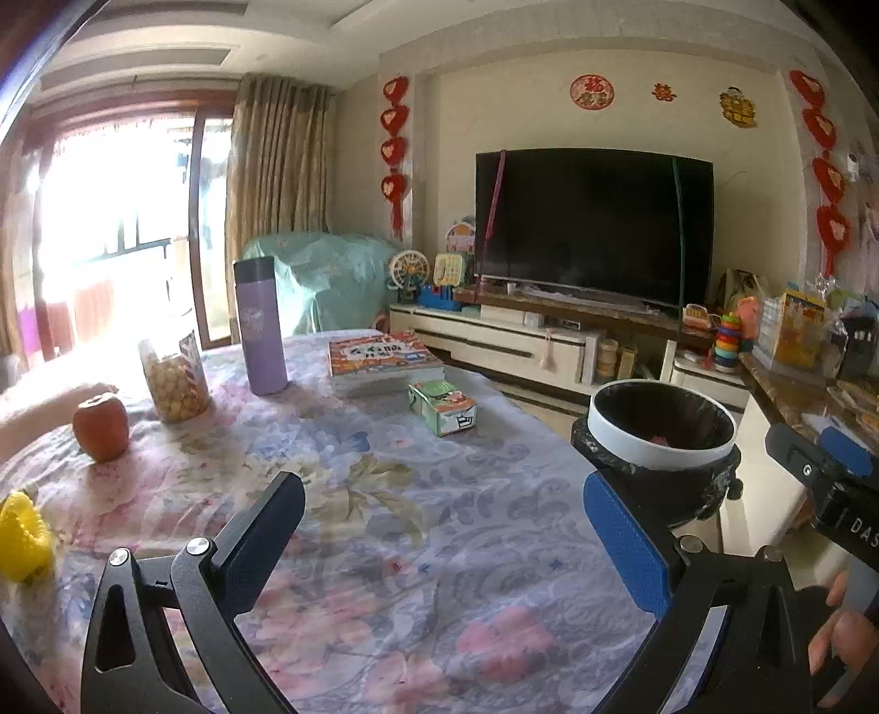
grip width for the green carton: 7.2 cm
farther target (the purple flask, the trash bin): the purple flask
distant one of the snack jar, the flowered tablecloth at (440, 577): the snack jar
